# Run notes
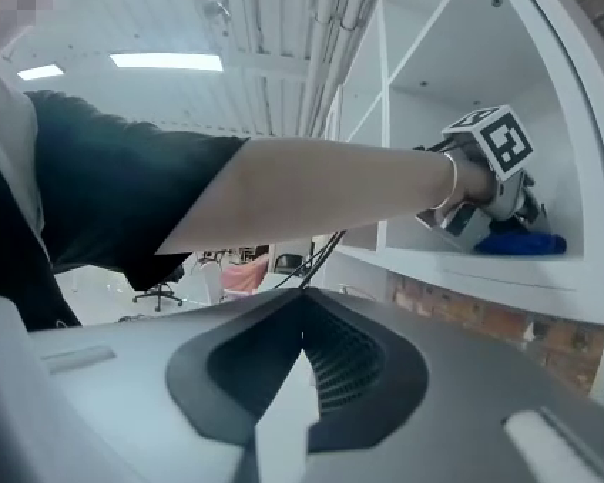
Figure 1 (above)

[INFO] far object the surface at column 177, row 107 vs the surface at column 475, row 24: The surface at column 177, row 107
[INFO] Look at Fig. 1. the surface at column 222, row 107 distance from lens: 2.8 m
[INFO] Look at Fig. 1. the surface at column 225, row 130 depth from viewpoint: 3.6 m
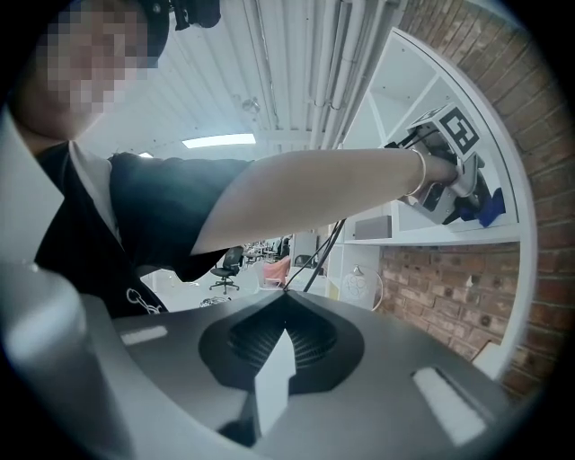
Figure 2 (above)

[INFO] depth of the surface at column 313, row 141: 1.6 m
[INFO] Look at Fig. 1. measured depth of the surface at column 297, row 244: 3.1 m
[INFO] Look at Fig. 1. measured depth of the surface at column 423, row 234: 0.3 m
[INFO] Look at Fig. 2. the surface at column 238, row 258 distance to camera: 3.1 m
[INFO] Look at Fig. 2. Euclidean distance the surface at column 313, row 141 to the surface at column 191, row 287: 3.8 m
